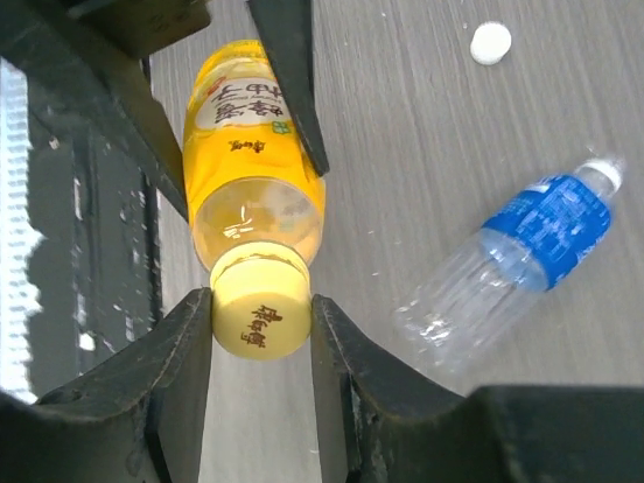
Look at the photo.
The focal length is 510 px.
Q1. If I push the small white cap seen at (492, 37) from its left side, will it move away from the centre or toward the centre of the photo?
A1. away from the centre

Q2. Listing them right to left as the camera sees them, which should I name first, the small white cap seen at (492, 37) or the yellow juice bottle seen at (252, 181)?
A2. the small white cap

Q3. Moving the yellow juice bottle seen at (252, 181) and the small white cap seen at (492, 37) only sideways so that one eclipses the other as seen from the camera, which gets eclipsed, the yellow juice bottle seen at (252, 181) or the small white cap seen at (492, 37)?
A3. the small white cap

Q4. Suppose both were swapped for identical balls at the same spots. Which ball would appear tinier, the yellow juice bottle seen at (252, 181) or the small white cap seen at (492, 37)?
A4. the small white cap

